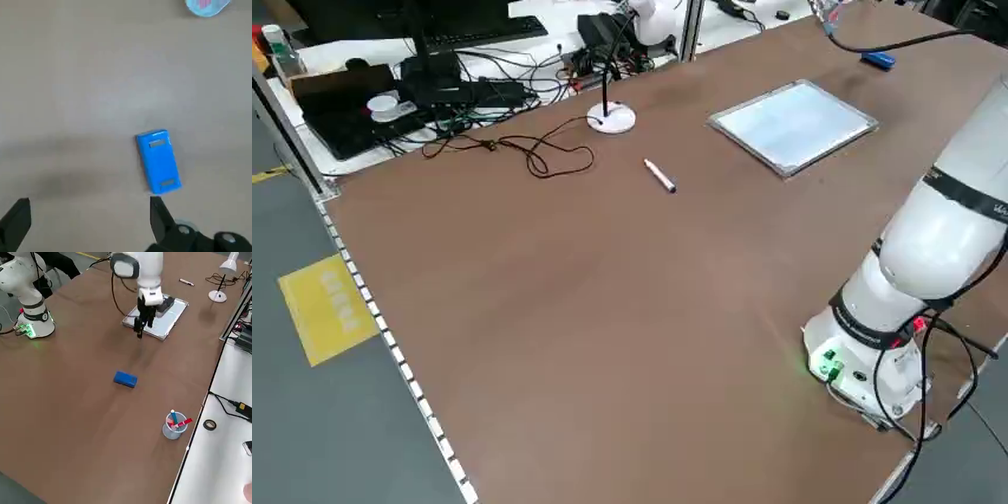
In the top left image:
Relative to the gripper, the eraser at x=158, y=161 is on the right.
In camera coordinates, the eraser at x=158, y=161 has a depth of 14.3 inches.
